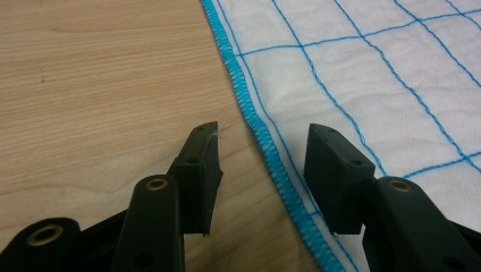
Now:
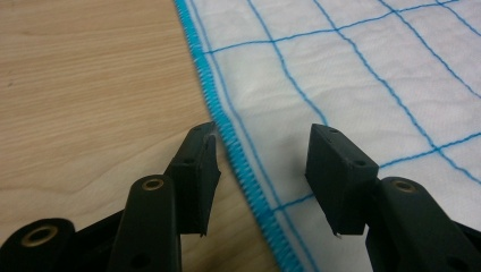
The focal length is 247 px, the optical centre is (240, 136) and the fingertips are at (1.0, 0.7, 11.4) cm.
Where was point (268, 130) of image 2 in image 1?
[303, 135]
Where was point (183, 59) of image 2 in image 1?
[213, 61]
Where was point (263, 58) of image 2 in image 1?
[293, 62]
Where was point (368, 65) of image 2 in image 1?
[395, 72]
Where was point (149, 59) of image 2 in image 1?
[179, 60]
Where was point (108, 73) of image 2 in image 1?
[139, 72]
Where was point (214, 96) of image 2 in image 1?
[247, 99]
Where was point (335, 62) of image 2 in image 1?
[363, 69]
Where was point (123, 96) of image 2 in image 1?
[155, 97]
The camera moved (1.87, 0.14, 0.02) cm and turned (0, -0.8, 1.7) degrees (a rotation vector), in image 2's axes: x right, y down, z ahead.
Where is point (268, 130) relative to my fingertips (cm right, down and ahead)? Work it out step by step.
In image 1: (303, 135)
Lens distortion: small
Corrected for the turn = (303, 135) rotated by (0, 0.8, -1.7) degrees = (307, 133)
Disparity in x = 307 − 268 = 39 px
Pixels from centre = 307 − 240 = 67 px
Depth = (focal length × move right − pixels from centre × move ahead) / disparity = (247 × 1.87 − 67 × 0.02) / 39 = (461.89 − 1.34) / 39 = 460.55 / 39 = 11.8 cm
Right of the camera = (x − centre x) × depth / focal length = (268 − 240) × 11.8 / 247 = 1.3 cm
Down from the camera = (y − centre y) × depth / focal length = (130 − 136) × 11.8 / 247 = -0.3 cm
From the fingertips = (right, down, depth) − fingertips = (1.3, -0.3, 11.8) − (1.0, 0.7, 11.4) = (0.3, -1.0, 0.4) cm
If I closed now, would that point be between the fingertips? maybe
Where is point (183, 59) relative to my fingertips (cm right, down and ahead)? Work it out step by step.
In image 1: (213, 61)
Lens distortion: small
Corrected for the turn = (213, 61) rotated by (0, 0.8, -1.7) degrees = (214, 62)
Disparity in x = 214 − 183 = 31 px
Pixels from centre = 214 − 240 = -26 px
Depth = (focal length × move right − pixels from centre × move ahead) / disparity = (247 × 1.87 − (-26) × 0.02) / 31 = (461.89 − (-0.52)) / 31 = 462.41 / 31 = 14.9 cm
Right of the camera = (x − centre x) × depth / focal length = (183 − 240) × 14.9 / 247 = -3.4 cm
Down from the camera = (y − centre y) × depth / focal length = (59 − 136) × 14.9 / 247 = -4.6 cm
From the fingertips = (right, down, depth) − fingertips = (-3.4, -4.6, 14.9) − (1.0, 0.7, 11.4) = (-4.4, -5.3, 3.5) cm
If I closed now, would that point be between the fingertips? no
